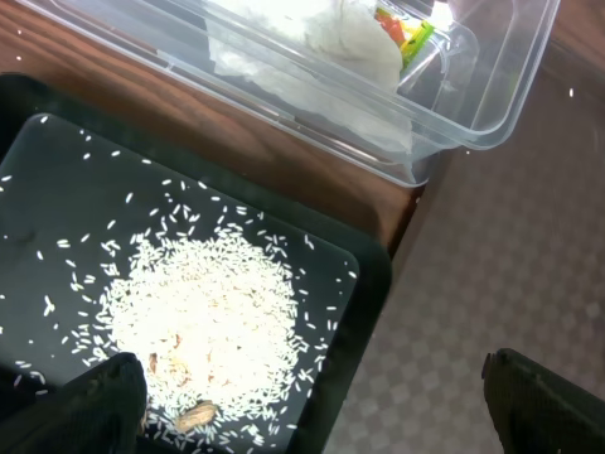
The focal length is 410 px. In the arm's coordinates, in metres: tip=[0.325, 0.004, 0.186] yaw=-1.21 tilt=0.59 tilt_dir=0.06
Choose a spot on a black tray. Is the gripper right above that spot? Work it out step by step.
Black tray: at (19, 117)
Where the gripper would land: (254, 305)
Error right in the image ≈ -0.157 m
Error up in the image ≈ 0.120 m
Image right, in the arm's axes = (cos(yaw), sin(yaw)) = (cos(-1.21), sin(-1.21)) = (0.353, -0.936)
Image up, in the arm's axes = (-sin(yaw), cos(yaw)) = (0.936, 0.353)
Move = error right · image right + error up · image up = -0.157 · (0.353, -0.936) + 0.120 · (0.936, 0.353) = (0.057, 0.189) m
Target = tip + move = (0.325, 0.004) + (0.057, 0.189) = (0.382, 0.193) m
Distance to move = √(0.057² + 0.189²) = 0.197 m
Lined up (within 0.02 m)? 0.197 ≥ 0.02, so no
